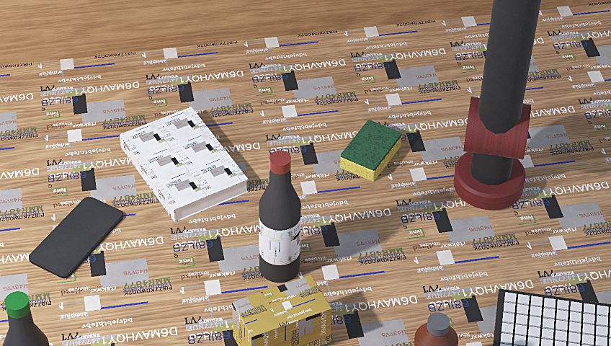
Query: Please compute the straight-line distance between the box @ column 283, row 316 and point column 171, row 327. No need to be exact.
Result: 18 cm
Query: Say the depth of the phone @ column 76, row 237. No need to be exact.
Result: 222 cm
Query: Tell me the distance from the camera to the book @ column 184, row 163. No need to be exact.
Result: 230 cm
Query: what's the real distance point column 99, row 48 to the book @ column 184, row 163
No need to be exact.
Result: 33 cm
